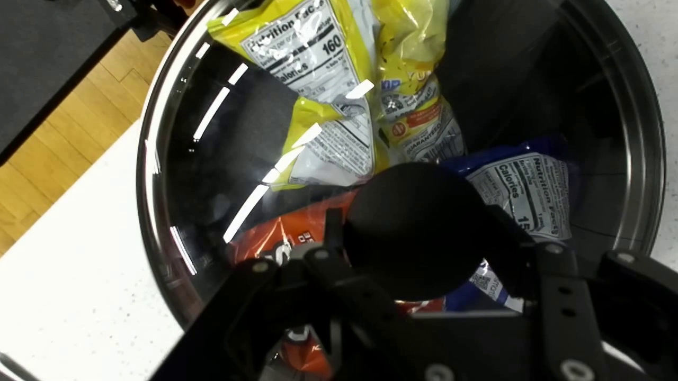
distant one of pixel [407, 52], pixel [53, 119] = pixel [53, 119]
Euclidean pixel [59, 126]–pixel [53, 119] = 2.8 centimetres
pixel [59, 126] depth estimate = 113.4 centimetres
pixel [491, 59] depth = 24.6 centimetres
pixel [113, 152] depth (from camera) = 26.5 centimetres
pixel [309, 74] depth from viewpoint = 18.7 centimetres
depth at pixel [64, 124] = 113.3 centimetres
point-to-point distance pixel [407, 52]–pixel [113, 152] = 20.7 centimetres
